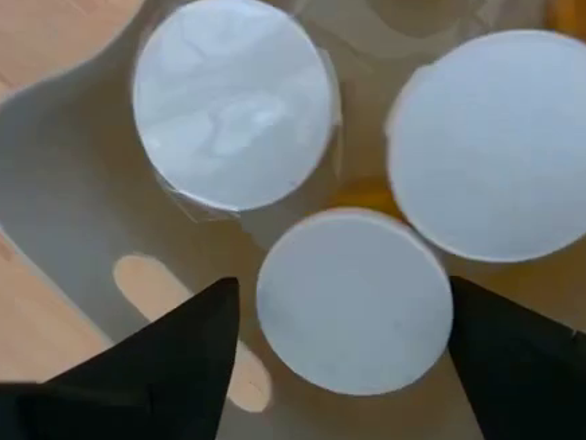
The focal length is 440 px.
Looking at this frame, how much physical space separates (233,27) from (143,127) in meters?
0.030

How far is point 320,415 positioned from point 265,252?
0.081 m

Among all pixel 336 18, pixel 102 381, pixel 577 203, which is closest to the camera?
pixel 102 381

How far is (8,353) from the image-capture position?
22.9cm

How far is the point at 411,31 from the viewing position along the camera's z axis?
0.464ft

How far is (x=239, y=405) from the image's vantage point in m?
0.204

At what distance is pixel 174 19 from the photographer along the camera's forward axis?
9.1 centimetres

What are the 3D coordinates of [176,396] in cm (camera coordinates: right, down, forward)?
(-1.8, 2.7, 6.7)

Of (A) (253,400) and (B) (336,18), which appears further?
(A) (253,400)

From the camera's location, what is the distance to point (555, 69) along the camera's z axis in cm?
7.8

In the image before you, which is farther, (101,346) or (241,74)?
(101,346)

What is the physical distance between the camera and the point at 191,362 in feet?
0.238

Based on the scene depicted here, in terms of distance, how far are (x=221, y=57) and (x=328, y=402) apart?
156mm

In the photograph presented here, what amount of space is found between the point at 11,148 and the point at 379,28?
114 millimetres

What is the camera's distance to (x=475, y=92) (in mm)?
82

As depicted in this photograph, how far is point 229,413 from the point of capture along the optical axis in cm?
20.6

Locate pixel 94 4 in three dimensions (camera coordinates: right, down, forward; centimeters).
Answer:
(-7.6, -8.2, 16.5)

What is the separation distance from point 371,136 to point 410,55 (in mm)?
29

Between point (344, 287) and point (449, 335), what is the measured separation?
0.027m

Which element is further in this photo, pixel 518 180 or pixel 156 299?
pixel 156 299

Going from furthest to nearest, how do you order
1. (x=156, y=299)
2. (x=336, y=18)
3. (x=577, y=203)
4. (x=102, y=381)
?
(x=156, y=299) → (x=336, y=18) → (x=577, y=203) → (x=102, y=381)

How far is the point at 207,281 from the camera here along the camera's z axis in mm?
187

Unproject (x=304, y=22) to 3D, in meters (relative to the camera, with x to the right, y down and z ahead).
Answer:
(0.004, -0.068, 0.149)
